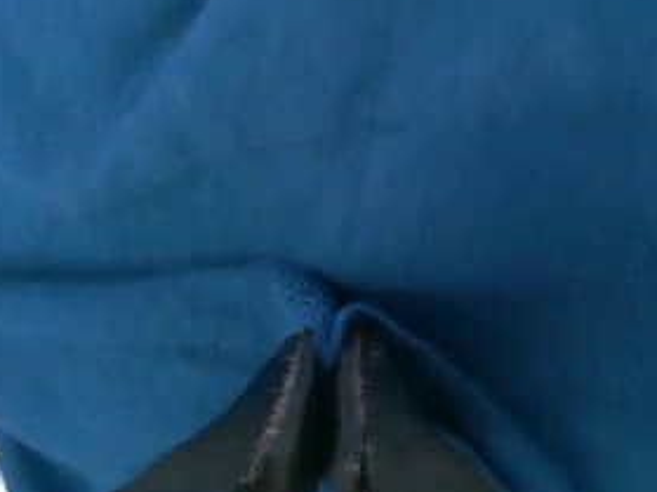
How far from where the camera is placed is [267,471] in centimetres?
9.2

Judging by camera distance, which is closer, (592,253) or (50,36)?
(592,253)

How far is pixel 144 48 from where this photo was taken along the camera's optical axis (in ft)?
0.467

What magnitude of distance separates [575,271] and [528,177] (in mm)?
16

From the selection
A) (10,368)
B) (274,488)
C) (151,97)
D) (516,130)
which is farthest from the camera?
(10,368)

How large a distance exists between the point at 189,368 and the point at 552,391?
61mm

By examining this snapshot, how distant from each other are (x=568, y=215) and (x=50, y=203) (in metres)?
0.087

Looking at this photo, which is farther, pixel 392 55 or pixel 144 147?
pixel 144 147

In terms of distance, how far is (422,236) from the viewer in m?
0.132

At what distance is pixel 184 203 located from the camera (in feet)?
0.485

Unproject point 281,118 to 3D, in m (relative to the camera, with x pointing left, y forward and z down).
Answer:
(0.007, 0.133, -0.018)

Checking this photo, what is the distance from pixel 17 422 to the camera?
18.1cm

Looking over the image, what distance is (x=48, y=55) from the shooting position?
150 mm

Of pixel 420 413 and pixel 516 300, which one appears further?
pixel 516 300

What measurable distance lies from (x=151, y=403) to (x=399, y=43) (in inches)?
3.19

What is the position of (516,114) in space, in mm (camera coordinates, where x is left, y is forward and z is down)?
(-24, 119, -17)

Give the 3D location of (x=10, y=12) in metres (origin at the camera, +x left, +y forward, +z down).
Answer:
(0.051, 0.152, -0.038)

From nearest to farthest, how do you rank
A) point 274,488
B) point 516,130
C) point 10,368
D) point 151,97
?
point 274,488 → point 516,130 → point 151,97 → point 10,368

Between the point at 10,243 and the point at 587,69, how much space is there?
10.6 cm

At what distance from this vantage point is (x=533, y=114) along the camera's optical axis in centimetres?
11.8

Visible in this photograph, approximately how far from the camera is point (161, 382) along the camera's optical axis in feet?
0.539

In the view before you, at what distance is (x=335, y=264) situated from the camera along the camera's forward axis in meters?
0.140
